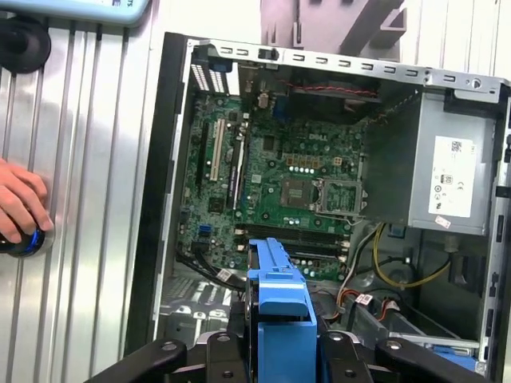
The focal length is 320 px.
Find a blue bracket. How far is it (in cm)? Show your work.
Position in the image: (288, 330)
Opposite edges: (258, 313), (312, 307)
Apparent size = √((312 − 258)² + (313 − 307)²) = 54 px
Real size ≈ 2.1 cm
Depth = focal length × real size ÷ apparent size = 320 × 2.1 ÷ 54 = 12.4 cm
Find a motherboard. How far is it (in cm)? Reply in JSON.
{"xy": [270, 175], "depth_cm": 45.2}
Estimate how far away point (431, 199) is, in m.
0.313
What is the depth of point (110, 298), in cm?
46.3
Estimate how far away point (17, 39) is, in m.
0.440
